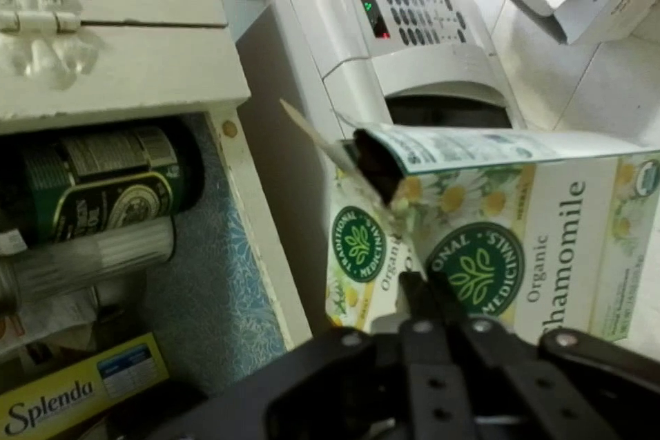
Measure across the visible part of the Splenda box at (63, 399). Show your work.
True size ~ 4.8 cm
Edge pixels: (52, 373), (75, 424)
Size in the image = sqrt((75 - 52)**2 + (424 - 373)**2) = 56 px
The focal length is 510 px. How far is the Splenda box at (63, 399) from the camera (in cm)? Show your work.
Distance from the camera = focal length * true size / size in the image = 510 * 4.8 / 56 = 43.7 cm
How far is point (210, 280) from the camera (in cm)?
39.1
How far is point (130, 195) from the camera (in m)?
0.316
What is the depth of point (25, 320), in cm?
38.9
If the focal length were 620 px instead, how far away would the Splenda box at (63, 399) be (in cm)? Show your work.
Distance from the camera = focal length * true size / size in the image = 620 * 4.8 / 56 = 53.1 cm
